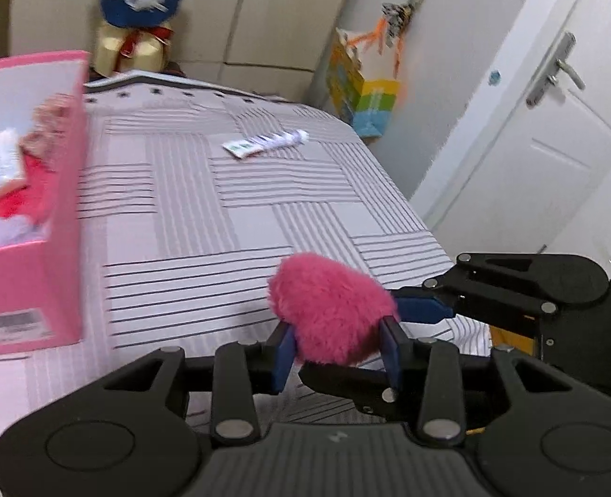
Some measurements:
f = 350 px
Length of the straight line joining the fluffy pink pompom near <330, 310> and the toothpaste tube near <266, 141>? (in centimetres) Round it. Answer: Around 33 cm, point to point.
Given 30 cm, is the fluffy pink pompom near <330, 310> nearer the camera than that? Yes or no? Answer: Yes.
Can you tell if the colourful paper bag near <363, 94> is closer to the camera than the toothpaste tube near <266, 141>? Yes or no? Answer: No.
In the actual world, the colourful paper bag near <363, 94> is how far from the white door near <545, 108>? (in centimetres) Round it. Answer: approx 48 cm
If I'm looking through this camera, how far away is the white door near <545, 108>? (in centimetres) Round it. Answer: I'd say 70 cm.
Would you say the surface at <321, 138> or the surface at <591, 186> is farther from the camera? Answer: The surface at <591, 186> is deeper.
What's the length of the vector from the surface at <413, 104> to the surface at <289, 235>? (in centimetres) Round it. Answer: Straight line: 61 cm.
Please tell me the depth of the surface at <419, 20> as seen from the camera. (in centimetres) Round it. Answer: Around 73 cm.
